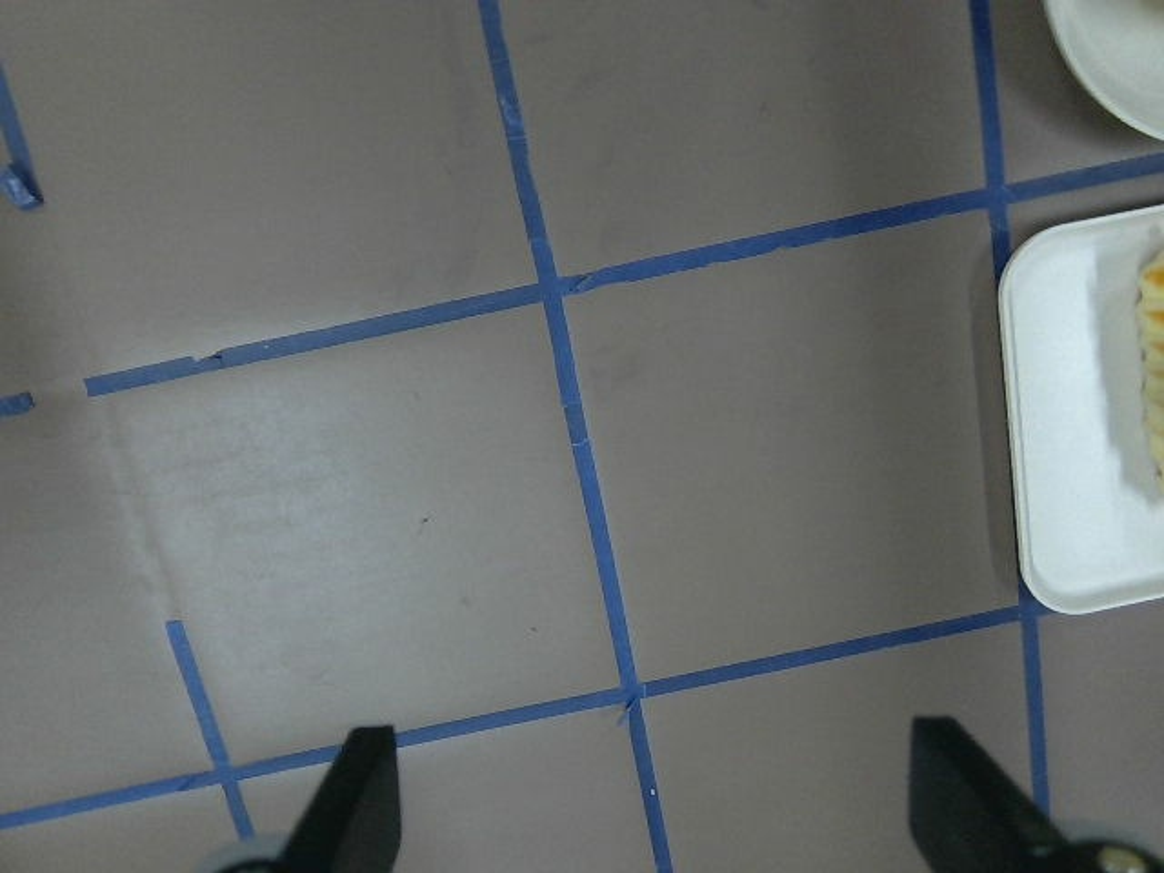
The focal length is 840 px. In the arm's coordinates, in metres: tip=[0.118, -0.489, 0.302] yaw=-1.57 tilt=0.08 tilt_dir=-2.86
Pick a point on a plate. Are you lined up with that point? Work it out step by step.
Plate: at (1088, 501)
Where the gripper would land: (596, 446)
Error right in the image ≈ 0.283 m
Error up in the image ≈ -0.039 m
Image right, in the arm's axes = (cos(yaw), sin(yaw)) = (cos(-1.57), sin(-1.57)) = (0.001, -1.000)
Image up, in the arm's axes = (-sin(yaw), cos(yaw)) = (1.000, 0.001)
Move = error right * image right + error up * image up = 0.283 * (0.001, -1.000) + (-0.039) * (1.000, 0.001) = (-0.039, -0.283) m
New position = tip + move = (0.118, -0.489) + (-0.039, -0.283) = (0.079, -0.772) m
Length of the move = sqrt((-0.039)^2 + (-0.283)^2) = 0.286 m
Lined up (within 0.02 m)? 0.286 >= 0.02, so no
